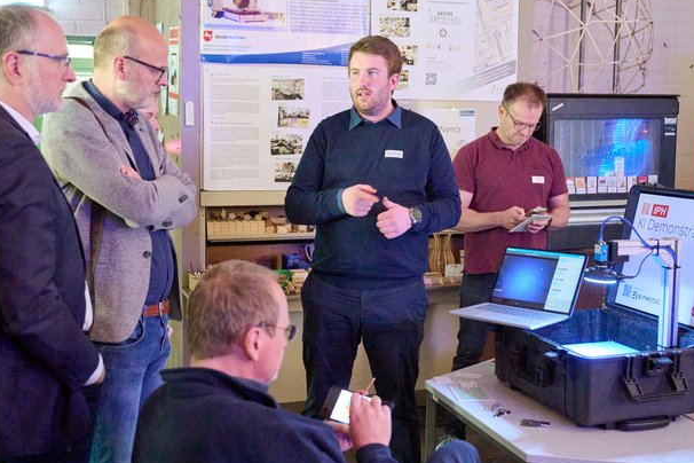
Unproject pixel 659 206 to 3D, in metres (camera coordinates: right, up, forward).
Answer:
(0.96, 0.08, 2.66)

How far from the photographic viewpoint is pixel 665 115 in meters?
5.11

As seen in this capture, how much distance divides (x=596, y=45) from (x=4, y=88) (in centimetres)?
464

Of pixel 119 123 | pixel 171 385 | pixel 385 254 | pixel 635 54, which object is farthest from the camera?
pixel 635 54

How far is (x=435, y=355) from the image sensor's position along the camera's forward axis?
453 cm

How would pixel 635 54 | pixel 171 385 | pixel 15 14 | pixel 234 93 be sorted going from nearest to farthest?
1. pixel 171 385
2. pixel 15 14
3. pixel 234 93
4. pixel 635 54

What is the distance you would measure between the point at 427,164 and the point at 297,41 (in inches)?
52.3

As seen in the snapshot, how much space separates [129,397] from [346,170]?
3.70 ft

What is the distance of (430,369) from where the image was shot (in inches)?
178

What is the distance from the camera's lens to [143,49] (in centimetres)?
237

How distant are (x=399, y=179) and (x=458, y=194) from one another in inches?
10.0

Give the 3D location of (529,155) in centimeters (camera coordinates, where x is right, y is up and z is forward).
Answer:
(82, 34, 389)

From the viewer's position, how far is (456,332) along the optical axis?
4568 millimetres

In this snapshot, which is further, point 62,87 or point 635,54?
point 635,54

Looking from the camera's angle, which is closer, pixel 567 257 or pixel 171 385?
pixel 171 385

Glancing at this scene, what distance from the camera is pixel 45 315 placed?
1869 mm

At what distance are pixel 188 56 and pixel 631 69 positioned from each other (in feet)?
11.1

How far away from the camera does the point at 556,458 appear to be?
6.61 ft

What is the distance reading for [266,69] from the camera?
4083mm

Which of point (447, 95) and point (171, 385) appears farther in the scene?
point (447, 95)

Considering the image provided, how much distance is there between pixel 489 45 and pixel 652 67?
2137 mm

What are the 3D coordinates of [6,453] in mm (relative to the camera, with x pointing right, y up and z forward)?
(-757, -493, 1925)

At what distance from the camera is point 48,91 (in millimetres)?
2033
